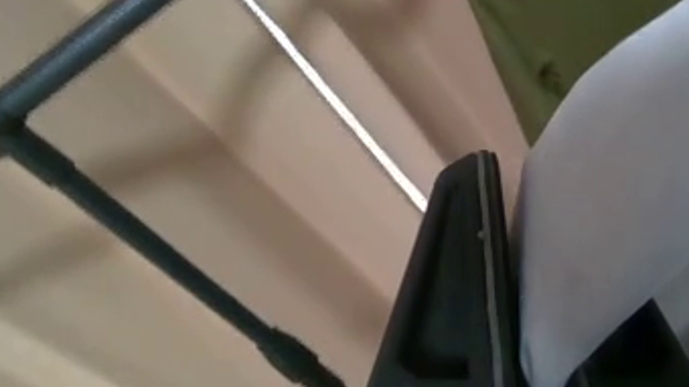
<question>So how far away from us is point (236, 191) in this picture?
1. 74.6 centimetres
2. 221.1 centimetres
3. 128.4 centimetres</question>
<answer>1.</answer>
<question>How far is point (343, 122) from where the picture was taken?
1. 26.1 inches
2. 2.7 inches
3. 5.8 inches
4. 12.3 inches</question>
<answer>1.</answer>
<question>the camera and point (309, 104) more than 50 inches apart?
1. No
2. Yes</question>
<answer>1.</answer>
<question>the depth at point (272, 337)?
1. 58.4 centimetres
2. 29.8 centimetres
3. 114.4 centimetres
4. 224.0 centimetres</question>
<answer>1.</answer>
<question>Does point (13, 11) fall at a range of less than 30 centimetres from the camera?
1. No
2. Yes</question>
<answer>1.</answer>
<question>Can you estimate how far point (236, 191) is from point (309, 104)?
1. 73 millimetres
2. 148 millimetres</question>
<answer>2.</answer>
